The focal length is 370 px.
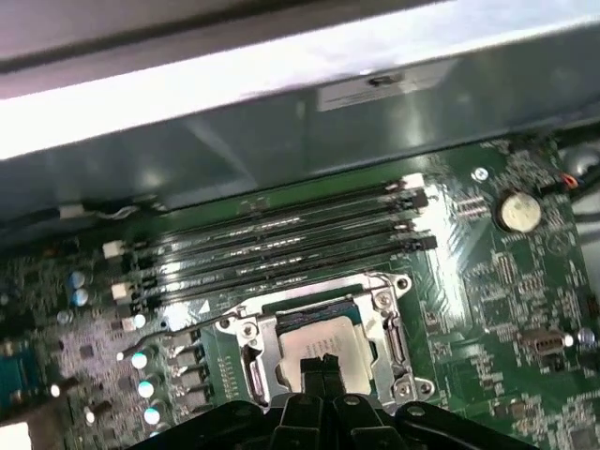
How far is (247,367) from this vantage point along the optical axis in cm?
18.6

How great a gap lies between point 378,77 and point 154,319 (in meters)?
0.167

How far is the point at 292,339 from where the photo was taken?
0.184 metres

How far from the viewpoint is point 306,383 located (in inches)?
5.23

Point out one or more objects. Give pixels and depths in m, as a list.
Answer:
- metal-framed socket (251, 352): 0.191 m

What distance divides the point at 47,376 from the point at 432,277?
0.684 feet

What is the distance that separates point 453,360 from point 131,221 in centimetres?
18.2

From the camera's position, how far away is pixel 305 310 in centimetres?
19.0

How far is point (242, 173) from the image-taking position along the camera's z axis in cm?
14.9

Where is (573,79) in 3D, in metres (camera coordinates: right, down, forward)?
(0.090, -0.049, 0.120)

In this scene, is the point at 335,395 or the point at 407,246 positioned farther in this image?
the point at 407,246

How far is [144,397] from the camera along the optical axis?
19.3 cm

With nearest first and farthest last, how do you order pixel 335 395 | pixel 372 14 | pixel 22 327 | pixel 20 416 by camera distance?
pixel 372 14, pixel 335 395, pixel 20 416, pixel 22 327

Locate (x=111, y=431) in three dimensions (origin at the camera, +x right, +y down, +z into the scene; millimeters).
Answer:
(-98, 106, 193)

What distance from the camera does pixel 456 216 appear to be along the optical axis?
0.633ft

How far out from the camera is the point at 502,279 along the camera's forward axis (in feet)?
0.632

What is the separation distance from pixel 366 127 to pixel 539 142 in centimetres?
12.7

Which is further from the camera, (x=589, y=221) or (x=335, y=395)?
(x=589, y=221)
